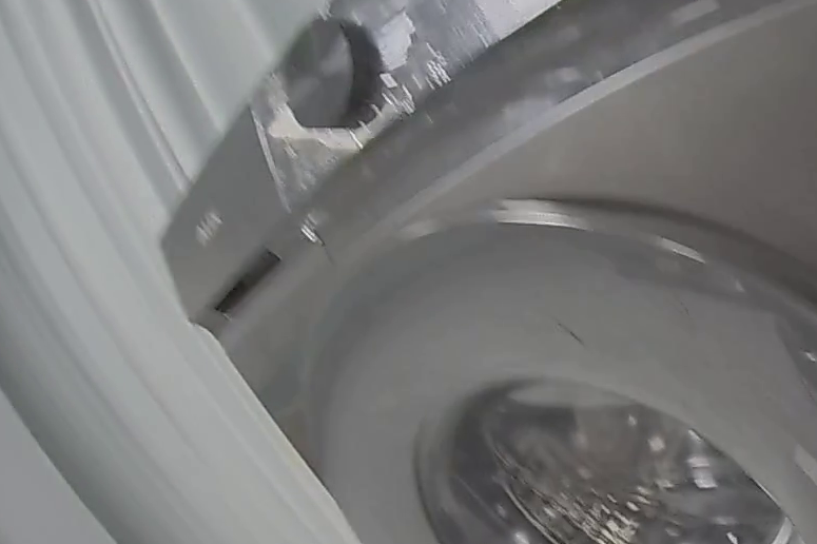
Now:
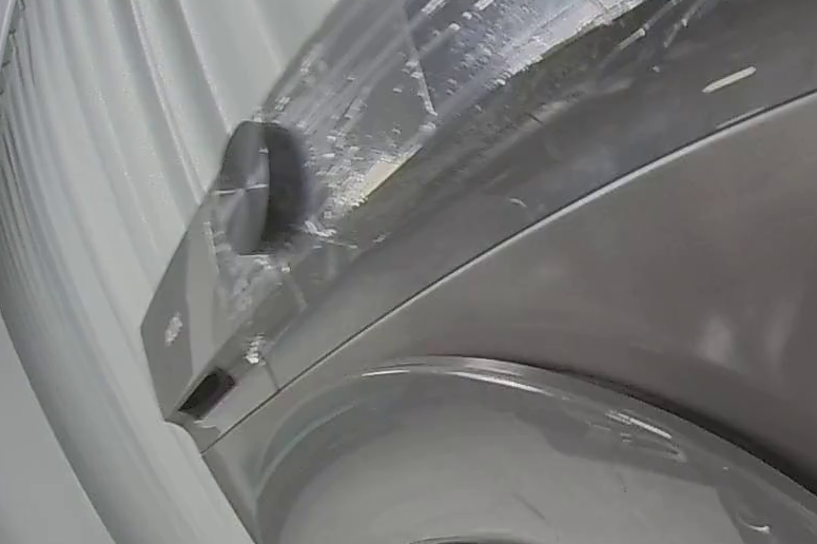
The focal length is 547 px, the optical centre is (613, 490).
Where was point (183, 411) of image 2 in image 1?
[217, 308]
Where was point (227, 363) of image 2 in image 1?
[278, 243]
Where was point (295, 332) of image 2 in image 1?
[355, 204]
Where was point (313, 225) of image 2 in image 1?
[391, 100]
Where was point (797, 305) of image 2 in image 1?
[790, 142]
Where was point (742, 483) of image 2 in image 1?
[753, 282]
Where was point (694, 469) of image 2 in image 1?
[716, 274]
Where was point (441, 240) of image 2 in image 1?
[508, 108]
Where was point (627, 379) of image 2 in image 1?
[663, 207]
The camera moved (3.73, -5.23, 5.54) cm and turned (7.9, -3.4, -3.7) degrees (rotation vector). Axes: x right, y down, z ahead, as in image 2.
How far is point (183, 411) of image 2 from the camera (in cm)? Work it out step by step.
Same point in image 1: (217, 308)
Lens distortion: too large to triangulate
Depth ≈ 35.8 cm
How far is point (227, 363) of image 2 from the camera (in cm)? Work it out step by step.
Same point in image 1: (278, 243)
Lens distortion: too large to triangulate
Depth ≈ 28.3 cm
